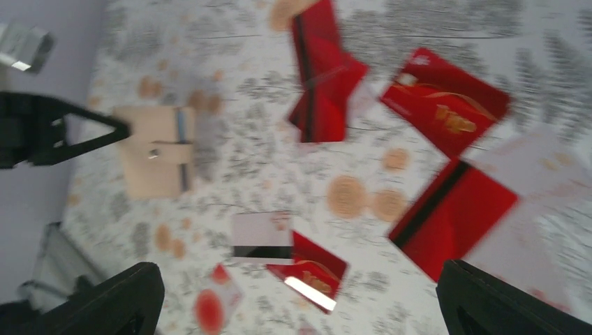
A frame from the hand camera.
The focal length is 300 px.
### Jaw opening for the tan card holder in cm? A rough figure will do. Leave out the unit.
8

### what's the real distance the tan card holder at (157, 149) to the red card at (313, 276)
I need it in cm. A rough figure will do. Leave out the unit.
22

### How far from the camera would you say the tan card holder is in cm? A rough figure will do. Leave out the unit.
34

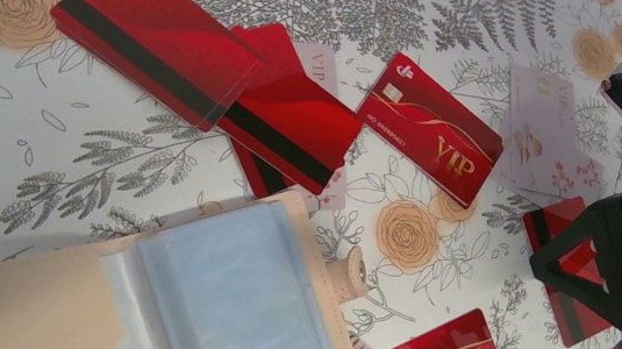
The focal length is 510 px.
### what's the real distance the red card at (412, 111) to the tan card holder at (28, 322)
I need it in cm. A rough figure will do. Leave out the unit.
22

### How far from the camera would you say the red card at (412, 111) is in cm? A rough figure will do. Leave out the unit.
29

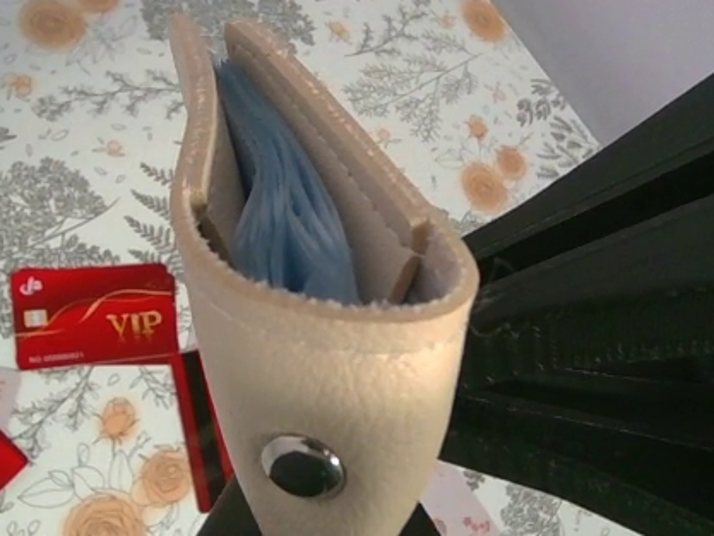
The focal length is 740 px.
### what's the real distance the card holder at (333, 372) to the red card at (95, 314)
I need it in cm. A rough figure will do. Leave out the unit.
37

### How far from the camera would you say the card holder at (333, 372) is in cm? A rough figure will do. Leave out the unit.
5

